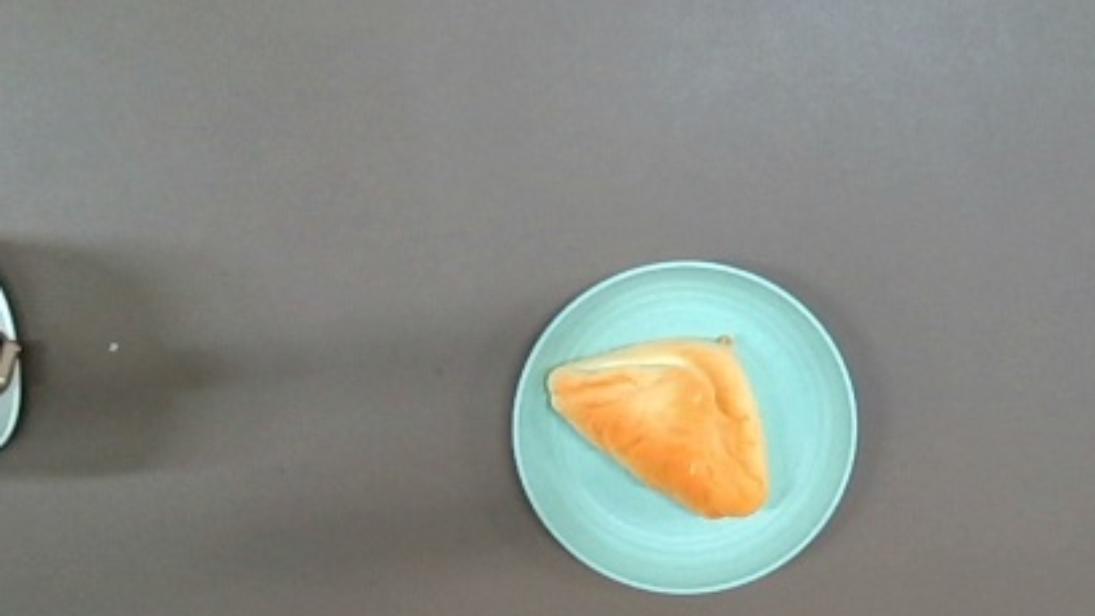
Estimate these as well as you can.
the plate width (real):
19.8 centimetres
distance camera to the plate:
62.4 centimetres
